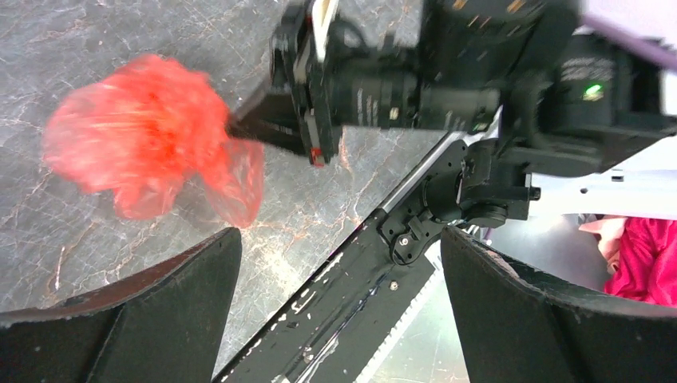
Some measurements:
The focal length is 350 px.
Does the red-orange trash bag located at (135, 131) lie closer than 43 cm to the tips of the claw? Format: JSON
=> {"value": true}
